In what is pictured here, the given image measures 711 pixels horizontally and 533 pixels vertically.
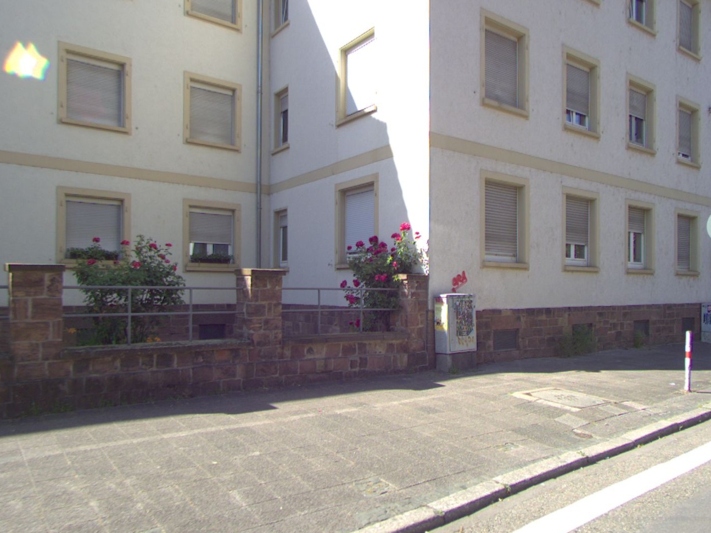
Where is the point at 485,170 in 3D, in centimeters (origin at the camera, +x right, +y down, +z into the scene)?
(247, -175, 1051)

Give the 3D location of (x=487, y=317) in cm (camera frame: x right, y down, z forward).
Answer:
(250, 92, 1036)

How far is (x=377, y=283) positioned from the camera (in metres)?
9.50

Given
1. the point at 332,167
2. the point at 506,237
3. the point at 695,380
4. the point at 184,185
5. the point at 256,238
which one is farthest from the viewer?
the point at 256,238

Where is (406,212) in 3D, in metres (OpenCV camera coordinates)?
(0.94, -0.96, 10.12)

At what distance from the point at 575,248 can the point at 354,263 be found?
19.2ft

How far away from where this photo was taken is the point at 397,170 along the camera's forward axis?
407 inches

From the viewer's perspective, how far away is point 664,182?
580 inches

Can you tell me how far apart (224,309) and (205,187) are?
6.70m

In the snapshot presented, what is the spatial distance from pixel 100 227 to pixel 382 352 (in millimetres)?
7260

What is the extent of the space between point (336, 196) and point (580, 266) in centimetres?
559

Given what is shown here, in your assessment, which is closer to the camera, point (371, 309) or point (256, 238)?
point (371, 309)

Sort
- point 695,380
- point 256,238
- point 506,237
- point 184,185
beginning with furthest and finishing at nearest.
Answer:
point 256,238 → point 184,185 → point 506,237 → point 695,380

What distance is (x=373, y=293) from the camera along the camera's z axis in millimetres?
9596

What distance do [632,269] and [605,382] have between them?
590 centimetres

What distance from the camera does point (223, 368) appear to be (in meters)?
7.17

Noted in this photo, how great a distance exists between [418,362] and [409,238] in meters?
2.19

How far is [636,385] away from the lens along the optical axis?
865cm

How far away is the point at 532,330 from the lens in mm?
11203

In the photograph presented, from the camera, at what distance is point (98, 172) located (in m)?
11.9

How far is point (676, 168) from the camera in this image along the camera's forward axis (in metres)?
15.2

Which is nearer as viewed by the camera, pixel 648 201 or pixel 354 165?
pixel 354 165

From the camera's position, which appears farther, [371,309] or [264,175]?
[264,175]
